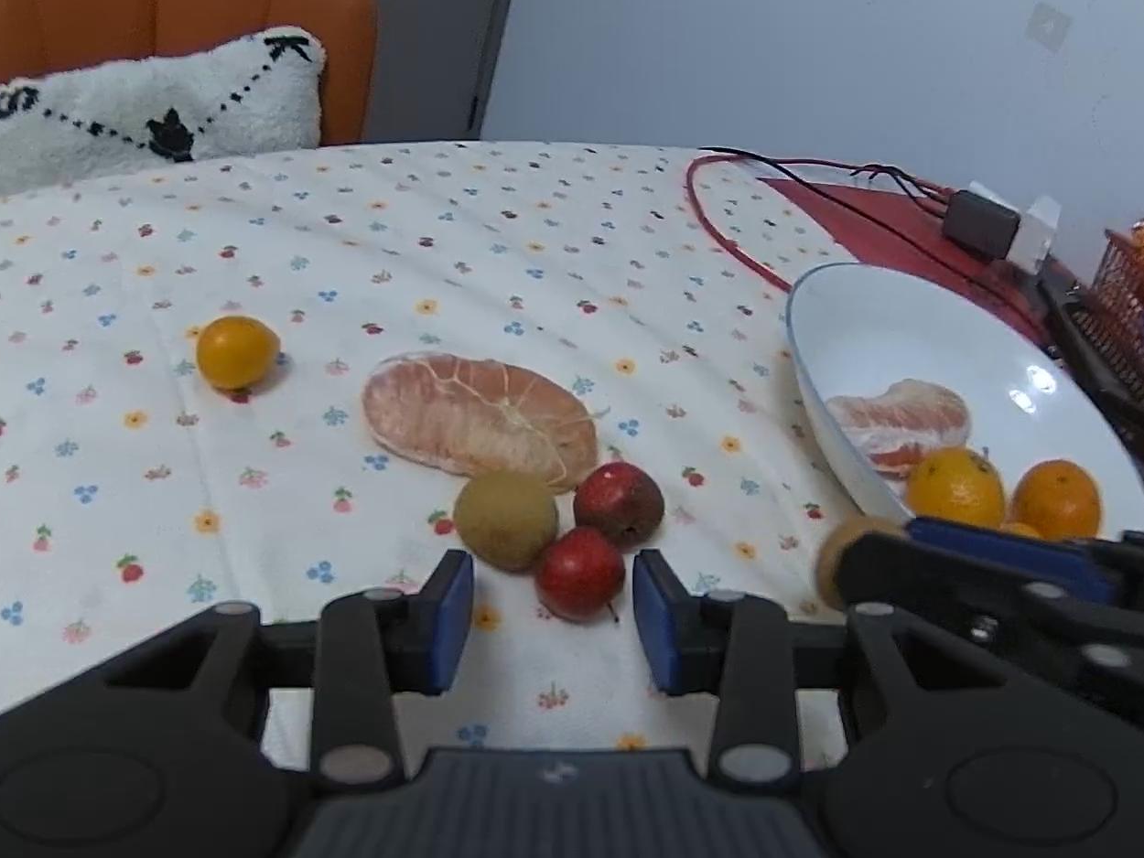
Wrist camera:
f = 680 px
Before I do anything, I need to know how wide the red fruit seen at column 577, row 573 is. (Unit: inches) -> About 0.9 in
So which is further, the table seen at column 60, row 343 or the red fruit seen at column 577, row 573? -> The table
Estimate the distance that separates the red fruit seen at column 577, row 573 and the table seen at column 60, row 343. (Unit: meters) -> About 0.198 m
